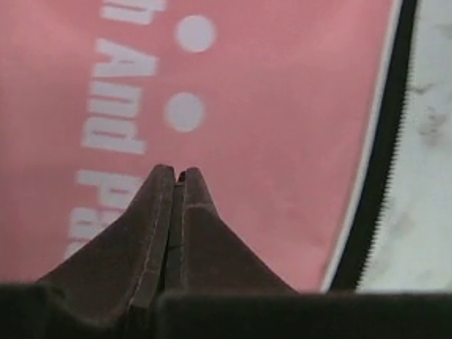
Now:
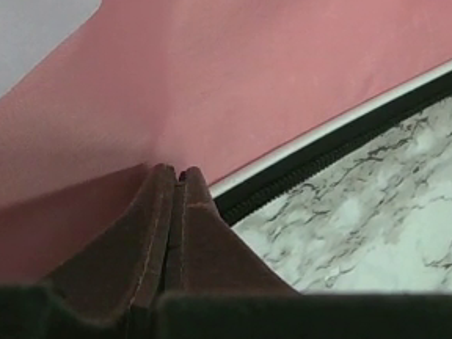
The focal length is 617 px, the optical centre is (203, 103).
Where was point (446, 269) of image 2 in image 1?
out of view
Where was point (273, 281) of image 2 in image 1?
on the gripper
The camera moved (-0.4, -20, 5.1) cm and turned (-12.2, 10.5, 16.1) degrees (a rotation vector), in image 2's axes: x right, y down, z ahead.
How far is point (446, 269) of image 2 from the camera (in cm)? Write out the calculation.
Match in image 1: out of view, so can't triangulate
Depth ≈ 24.3 cm
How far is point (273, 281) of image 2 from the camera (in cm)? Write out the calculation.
Match in image 1: it moves with the camera, so can't triangulate
Depth ≈ 8.1 cm
